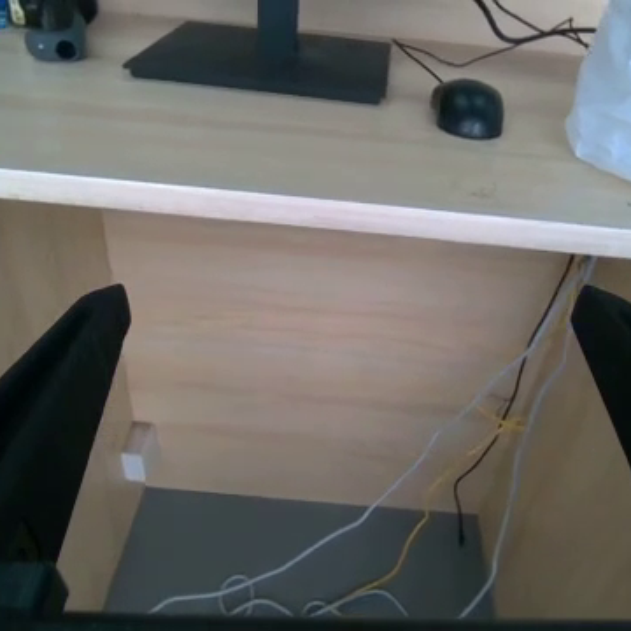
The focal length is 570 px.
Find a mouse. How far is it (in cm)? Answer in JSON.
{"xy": [467, 104], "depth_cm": 42.2}
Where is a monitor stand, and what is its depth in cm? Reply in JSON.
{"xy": [265, 60], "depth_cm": 51.1}
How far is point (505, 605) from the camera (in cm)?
99.4
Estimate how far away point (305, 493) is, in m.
1.160
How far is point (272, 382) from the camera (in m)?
0.989
